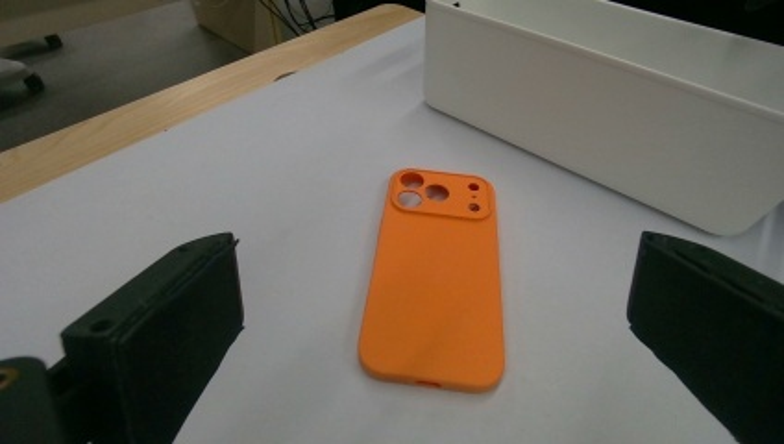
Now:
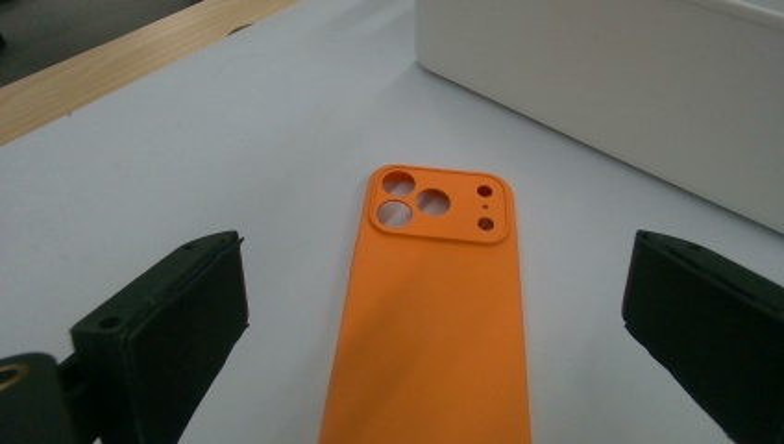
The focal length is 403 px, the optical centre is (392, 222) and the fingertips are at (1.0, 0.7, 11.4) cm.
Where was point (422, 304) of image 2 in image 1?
[430, 256]
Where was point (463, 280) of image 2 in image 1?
[458, 241]
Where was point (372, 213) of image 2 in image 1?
[394, 198]
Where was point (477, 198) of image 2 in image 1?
[468, 191]
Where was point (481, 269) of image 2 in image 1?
[471, 235]
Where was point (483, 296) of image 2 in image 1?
[472, 252]
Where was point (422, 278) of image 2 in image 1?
[429, 240]
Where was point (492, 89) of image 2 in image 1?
[480, 121]
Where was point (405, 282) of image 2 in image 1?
[418, 242]
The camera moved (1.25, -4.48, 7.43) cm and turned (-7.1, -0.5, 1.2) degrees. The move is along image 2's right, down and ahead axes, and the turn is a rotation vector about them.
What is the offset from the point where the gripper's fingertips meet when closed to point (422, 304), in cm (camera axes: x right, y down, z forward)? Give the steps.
Match in image 1: (430, 256)
Lens distortion: small
With the camera's turn undone = (430, 256) rotated by (7.1, 0.5, -1.2) degrees = (434, 205)
Parallax in y = 205 - 304 = -99 px
Pixels from centre = 205 - 222 = -17 px
Depth = (focal length * move down - pixels from centre * move ahead) / parallax = (403 * (-4.48) - (-17) * 7.43) / (-99) = (-1805.44 - (-126.31)) / (-99) = -1679.13 / (-99) = 17.0 cm
Right of the camera = (x - centre x) * depth / focal length = (422 - 392) * 17.0 / 403 = 1.3 cm
Down from the camera = (y - centre y) * depth / focal length = (304 - 222) * 17.0 / 403 = 3.5 cm
From the fingertips = (right, down, depth) - fingertips = (1.3, 3.5, 17.0) - (1.0, 0.7, 11.4) = (0.3, 2.8, 5.6) cm
Between the fingers? no
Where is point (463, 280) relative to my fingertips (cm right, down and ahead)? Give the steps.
Match in image 1: (458, 241)
Lens distortion: small
With the camera's turn undone = (458, 241) rotated by (7.1, 0.5, -1.2) degrees = (462, 190)
Parallax in y = 190 - 280 = -90 px
Pixels from centre = 190 - 222 = -32 px
Depth = (focal length * move down - pixels from centre * move ahead) / parallax = (403 * (-4.48) - (-32) * 7.43) / (-90) = (-1805.44 - (-237.76)) / (-90) = -1567.68 / (-90) = 17.4 cm
Right of the camera = (x - centre x) * depth / focal length = (463 - 392) * 17.4 / 403 = 3.1 cm
Down from the camera = (y - centre y) * depth / focal length = (280 - 222) * 17.4 / 403 = 2.5 cm
From the fingertips = (right, down, depth) - fingertips = (3.1, 2.5, 17.4) - (1.0, 0.7, 11.4) = (2.1, 1.8, 6.0) cm
Between the fingers? no
